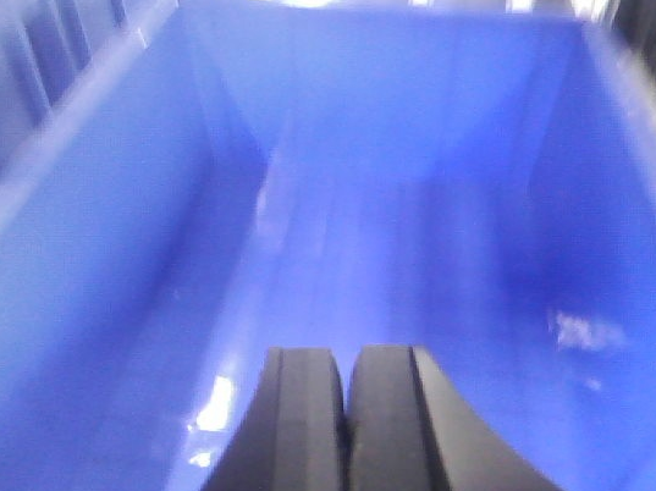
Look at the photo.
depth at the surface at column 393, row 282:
19.4 inches
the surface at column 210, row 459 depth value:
15.2 inches
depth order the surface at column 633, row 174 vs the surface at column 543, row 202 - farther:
The surface at column 543, row 202
